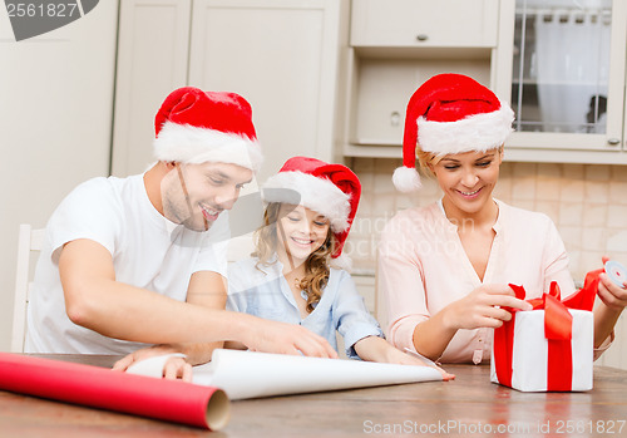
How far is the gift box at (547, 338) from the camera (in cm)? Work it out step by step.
Opposite edges: (552, 281), (553, 392)
Real size ≈ 16.0 cm
Size in pixels = √((553 - 552)² + (392 - 281)²) = 111 px
Focal length ≈ 690 px
Distance from the camera = focal length × real size / size in pixels = 690 × 16.0 / 111 = 99.5 cm
